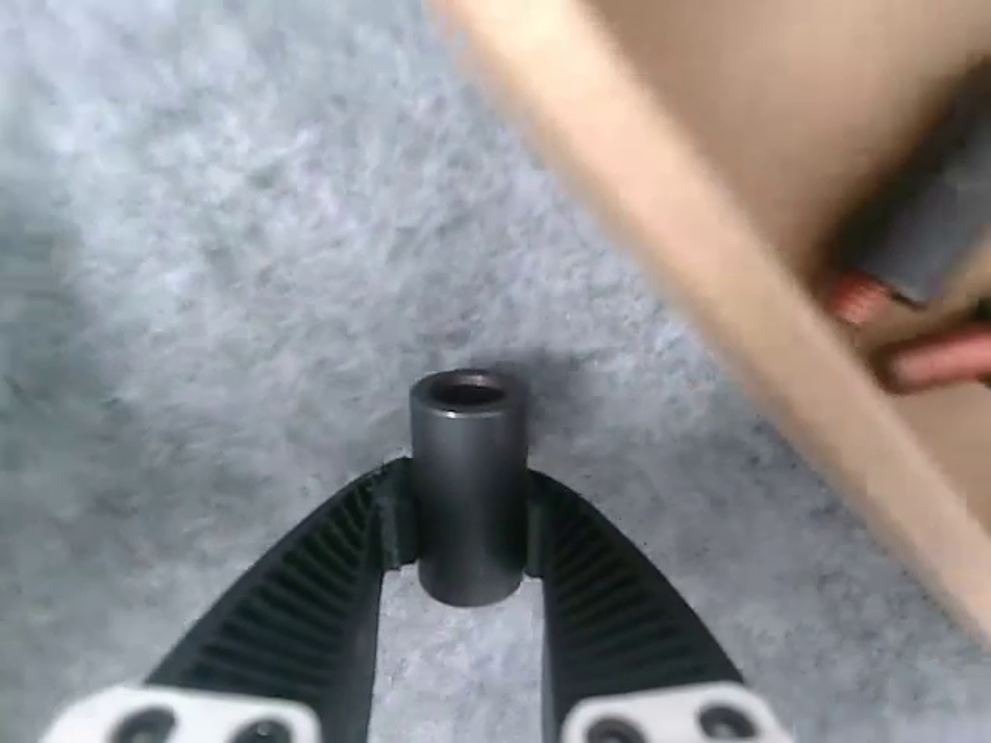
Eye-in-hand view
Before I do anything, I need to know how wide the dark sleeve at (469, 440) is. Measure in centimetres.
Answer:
1.8 centimetres
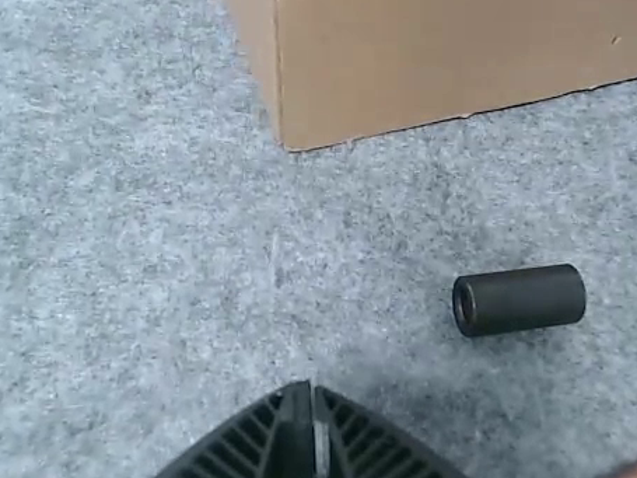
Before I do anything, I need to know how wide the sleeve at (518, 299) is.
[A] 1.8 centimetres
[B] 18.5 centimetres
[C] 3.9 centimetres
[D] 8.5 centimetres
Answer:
A
